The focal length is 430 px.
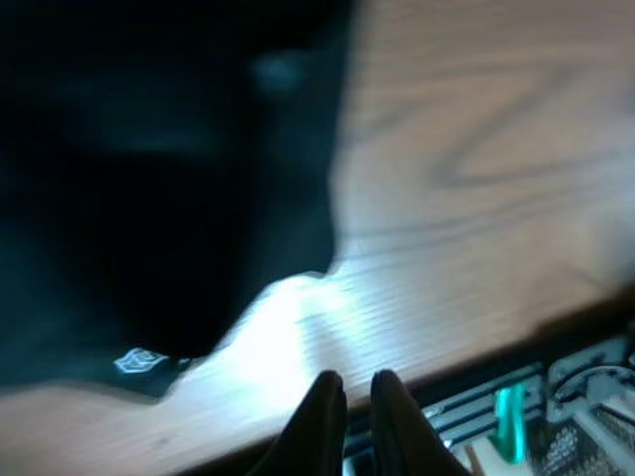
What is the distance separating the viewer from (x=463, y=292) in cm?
29.4

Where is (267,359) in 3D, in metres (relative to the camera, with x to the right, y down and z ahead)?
(-0.031, 0.078, 0.280)

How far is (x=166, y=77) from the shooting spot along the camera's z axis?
200 mm

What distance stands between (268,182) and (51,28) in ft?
0.356

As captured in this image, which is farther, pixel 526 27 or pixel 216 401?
pixel 216 401

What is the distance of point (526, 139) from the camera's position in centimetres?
25.6

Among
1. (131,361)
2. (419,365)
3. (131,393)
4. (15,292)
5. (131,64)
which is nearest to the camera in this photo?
(131,64)

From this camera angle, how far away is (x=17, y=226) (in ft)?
0.686

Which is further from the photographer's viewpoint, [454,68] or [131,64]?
[454,68]

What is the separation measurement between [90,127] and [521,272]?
0.909 feet

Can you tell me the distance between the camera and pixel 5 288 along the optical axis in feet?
0.714

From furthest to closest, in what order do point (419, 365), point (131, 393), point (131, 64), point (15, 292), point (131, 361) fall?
point (419, 365) > point (131, 393) > point (131, 361) > point (15, 292) > point (131, 64)

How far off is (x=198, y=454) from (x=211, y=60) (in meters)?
0.250

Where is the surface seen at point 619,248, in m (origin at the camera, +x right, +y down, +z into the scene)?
(0.235, 0.008, 0.311)

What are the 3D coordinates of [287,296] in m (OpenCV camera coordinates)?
(-0.018, 0.035, 0.265)

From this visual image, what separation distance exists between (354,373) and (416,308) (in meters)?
0.064

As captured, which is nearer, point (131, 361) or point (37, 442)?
point (131, 361)

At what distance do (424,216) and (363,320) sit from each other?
7.9 centimetres

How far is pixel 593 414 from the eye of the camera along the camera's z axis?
0.340 metres

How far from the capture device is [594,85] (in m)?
0.251

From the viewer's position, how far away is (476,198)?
26.6cm

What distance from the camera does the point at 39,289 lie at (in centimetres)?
22.0

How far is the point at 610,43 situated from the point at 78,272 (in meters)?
0.323
